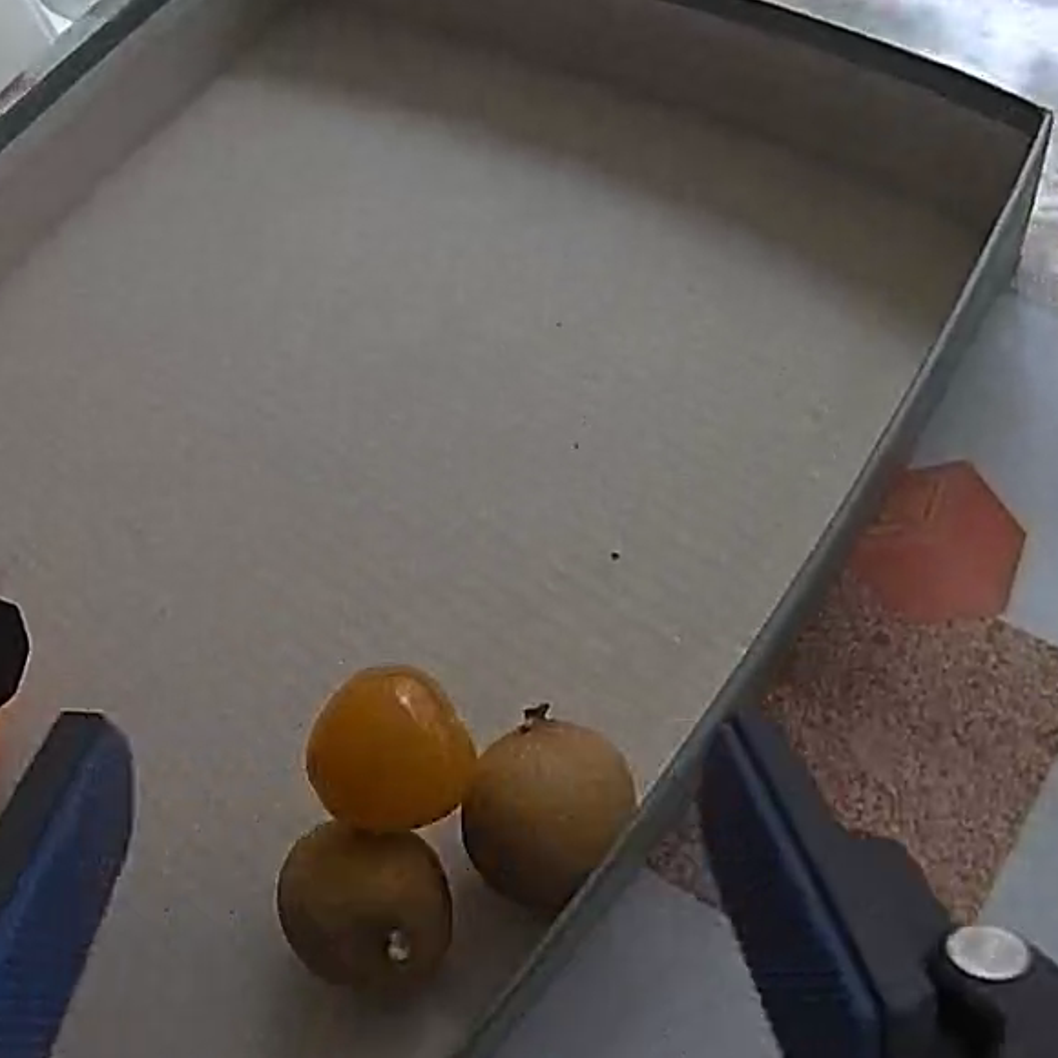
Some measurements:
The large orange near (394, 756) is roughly 2 cm across.
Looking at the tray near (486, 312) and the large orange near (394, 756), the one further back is the tray.
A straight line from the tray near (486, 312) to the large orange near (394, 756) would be 10 cm long.
